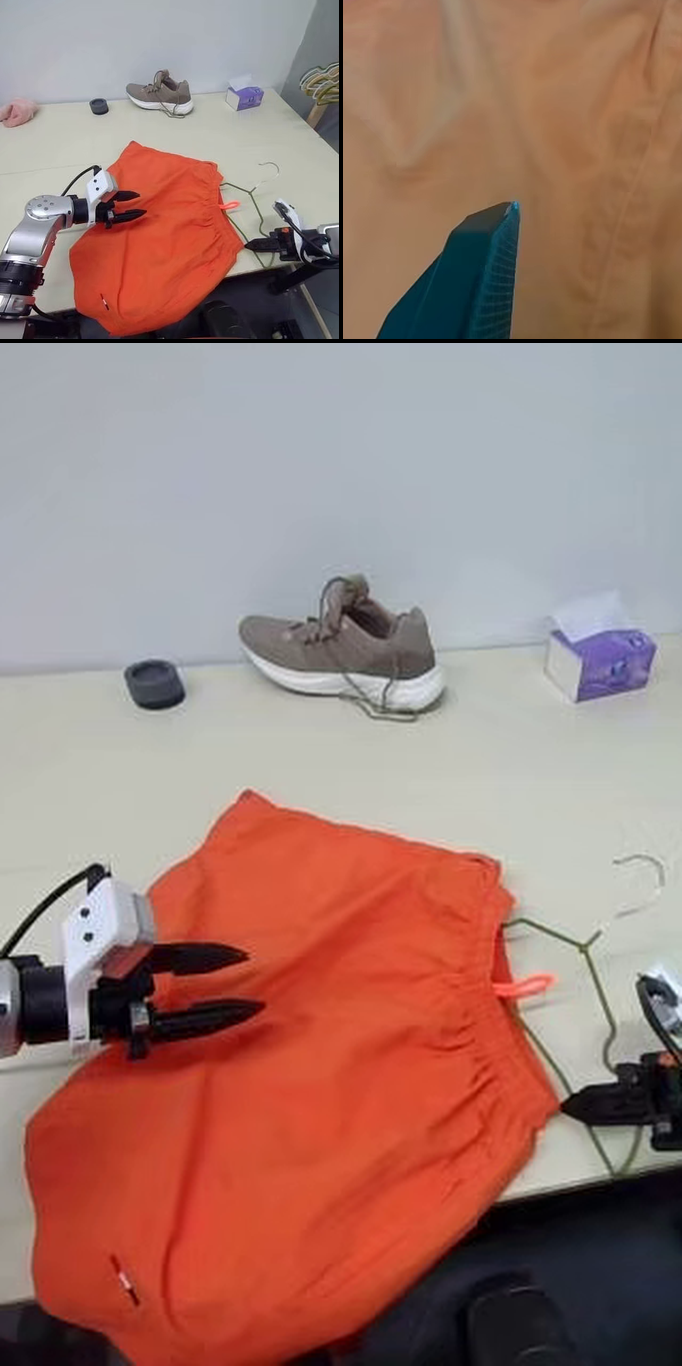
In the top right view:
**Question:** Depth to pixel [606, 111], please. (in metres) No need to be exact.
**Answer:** 0.18 m

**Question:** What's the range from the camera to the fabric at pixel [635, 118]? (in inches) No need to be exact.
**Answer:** 7 in

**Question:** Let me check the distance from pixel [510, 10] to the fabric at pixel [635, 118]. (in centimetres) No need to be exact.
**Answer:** 8 cm

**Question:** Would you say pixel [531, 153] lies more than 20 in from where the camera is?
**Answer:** No

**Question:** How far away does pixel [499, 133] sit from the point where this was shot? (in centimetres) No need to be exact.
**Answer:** 17 cm

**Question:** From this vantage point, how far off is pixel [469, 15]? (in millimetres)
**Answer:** 210 mm

